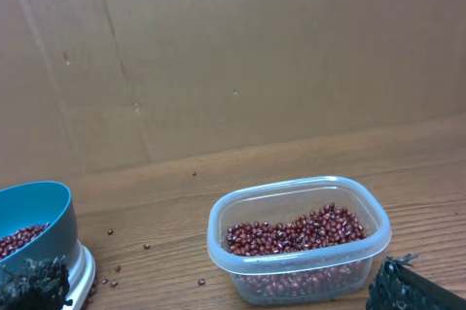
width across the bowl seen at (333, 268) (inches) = 6.0
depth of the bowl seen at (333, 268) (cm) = 26.0
